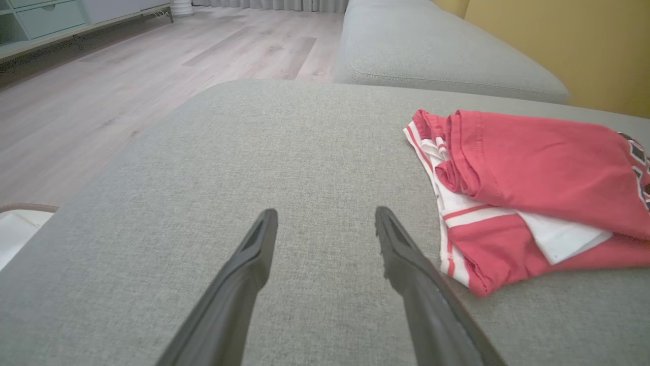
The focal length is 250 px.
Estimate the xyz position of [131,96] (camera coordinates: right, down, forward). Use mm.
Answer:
(-922, -467, 1155)

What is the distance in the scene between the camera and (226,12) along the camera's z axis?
283.8 cm

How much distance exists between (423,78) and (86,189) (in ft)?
1.959

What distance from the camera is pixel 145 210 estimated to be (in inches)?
7.66

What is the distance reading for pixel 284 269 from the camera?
0.160 meters

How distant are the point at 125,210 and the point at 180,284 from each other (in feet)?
0.306

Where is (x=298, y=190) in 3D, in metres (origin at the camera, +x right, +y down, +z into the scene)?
(-0.021, -0.003, 0.206)

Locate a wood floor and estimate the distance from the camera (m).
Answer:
[152,77], 1.338 m

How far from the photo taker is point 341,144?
251 mm

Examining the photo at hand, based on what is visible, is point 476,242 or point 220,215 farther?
point 220,215

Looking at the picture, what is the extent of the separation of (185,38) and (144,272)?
243.0 cm

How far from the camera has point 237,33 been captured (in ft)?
6.884

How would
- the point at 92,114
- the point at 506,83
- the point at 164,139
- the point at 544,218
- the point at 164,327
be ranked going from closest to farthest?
the point at 164,327, the point at 544,218, the point at 164,139, the point at 506,83, the point at 92,114

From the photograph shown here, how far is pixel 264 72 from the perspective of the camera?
1.448 metres

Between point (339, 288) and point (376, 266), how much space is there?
2.8cm

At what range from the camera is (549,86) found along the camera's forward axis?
0.540 m

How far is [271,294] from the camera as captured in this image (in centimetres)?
15.0

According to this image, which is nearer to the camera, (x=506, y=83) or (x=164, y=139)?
(x=164, y=139)
